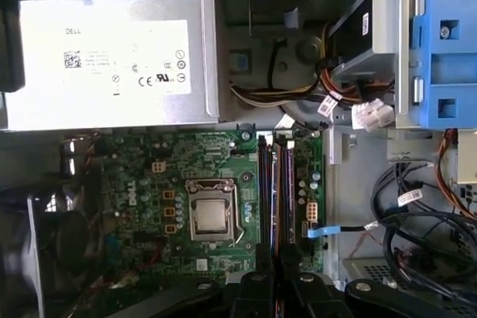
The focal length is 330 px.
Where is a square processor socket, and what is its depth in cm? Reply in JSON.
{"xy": [212, 198], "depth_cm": 34.1}
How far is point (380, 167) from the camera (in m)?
0.359
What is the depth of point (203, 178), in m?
0.344
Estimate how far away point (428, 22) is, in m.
0.181
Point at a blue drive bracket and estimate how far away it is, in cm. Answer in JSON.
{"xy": [456, 22], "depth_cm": 18.0}
